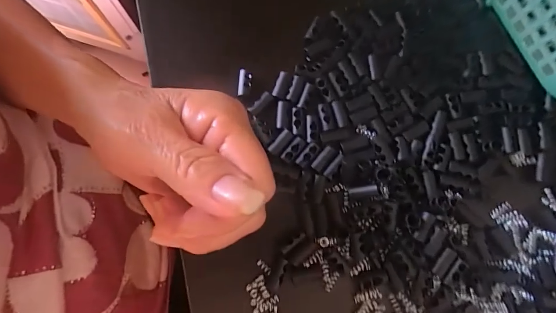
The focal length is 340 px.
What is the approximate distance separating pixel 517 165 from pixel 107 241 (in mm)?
312

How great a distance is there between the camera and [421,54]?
228 mm

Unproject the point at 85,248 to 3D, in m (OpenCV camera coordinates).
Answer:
(-0.151, 0.072, 0.263)

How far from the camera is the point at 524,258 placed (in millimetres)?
210

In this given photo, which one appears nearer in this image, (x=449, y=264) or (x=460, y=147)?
(x=449, y=264)

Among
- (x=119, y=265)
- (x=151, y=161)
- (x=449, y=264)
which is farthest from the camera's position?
(x=119, y=265)

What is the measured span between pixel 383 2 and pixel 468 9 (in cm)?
5.9

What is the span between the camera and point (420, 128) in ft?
0.715

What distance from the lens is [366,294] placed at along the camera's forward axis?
0.202 m

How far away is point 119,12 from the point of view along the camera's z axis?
65.5 cm

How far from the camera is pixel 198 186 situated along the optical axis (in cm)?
13.0

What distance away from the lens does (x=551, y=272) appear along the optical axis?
205mm

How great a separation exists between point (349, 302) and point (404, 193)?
75 millimetres

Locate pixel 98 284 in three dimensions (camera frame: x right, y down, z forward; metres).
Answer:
(-0.145, 0.103, 0.272)

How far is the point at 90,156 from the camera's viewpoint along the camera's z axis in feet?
0.953

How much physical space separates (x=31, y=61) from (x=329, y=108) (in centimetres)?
18.8

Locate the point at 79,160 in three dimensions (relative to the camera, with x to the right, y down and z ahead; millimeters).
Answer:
(-169, 4, 286)

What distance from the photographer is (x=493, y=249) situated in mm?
212

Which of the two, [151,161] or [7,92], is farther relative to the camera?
[7,92]

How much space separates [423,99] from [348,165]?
0.068 metres

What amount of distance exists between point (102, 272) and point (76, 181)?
0.254 ft

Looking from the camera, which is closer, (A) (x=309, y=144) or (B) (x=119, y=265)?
(A) (x=309, y=144)

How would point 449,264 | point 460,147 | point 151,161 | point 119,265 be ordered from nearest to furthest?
point 151,161
point 449,264
point 460,147
point 119,265
